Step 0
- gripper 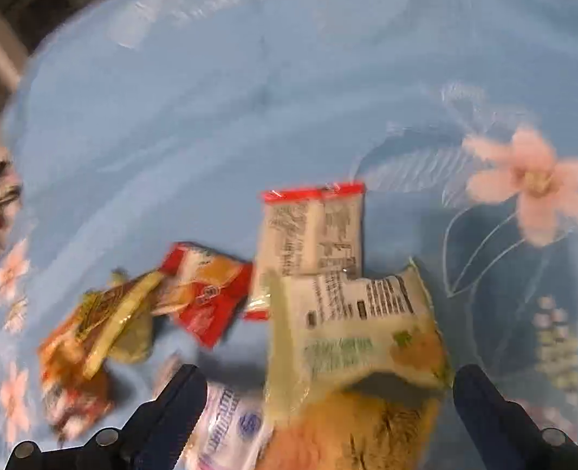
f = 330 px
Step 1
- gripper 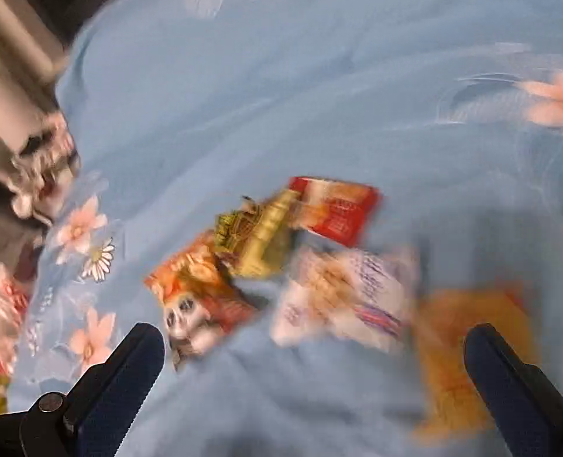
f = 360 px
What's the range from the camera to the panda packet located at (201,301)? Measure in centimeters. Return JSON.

{"value_cm": 24.6}

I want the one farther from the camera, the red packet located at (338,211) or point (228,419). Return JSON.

{"value": "red packet located at (338,211)"}

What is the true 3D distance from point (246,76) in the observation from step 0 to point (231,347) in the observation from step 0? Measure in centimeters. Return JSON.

{"value_cm": 28.3}

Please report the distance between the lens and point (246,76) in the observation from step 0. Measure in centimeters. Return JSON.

{"value_cm": 33.8}

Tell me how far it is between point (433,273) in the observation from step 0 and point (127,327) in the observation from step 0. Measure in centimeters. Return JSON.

{"value_cm": 18.7}

